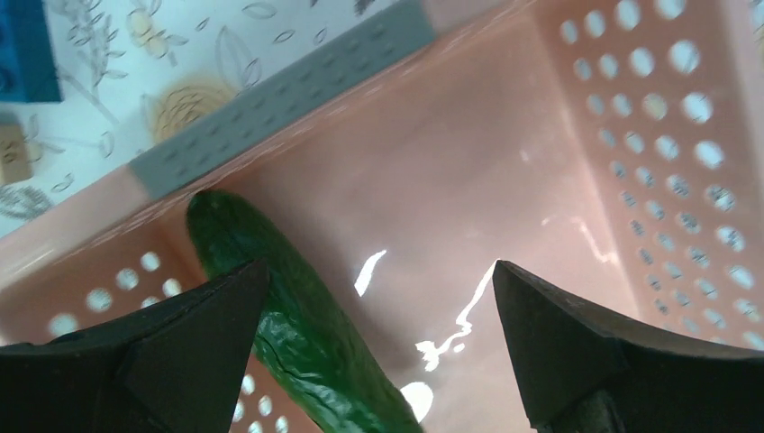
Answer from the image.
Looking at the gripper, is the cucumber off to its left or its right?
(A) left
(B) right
A
